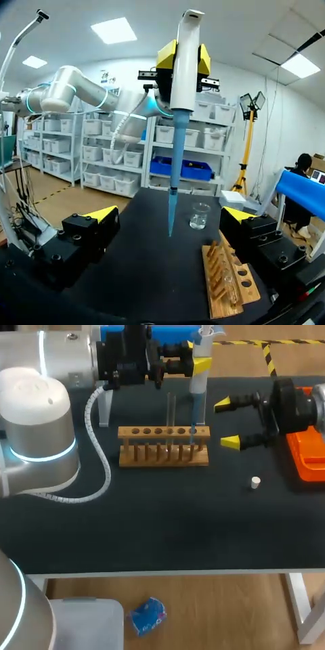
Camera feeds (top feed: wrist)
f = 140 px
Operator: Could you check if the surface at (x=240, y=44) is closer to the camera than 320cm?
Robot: Yes.
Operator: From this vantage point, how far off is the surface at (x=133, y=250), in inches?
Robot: 13.3in from the camera.
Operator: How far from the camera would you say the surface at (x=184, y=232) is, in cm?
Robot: About 44.8cm.
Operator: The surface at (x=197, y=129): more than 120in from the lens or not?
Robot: No.
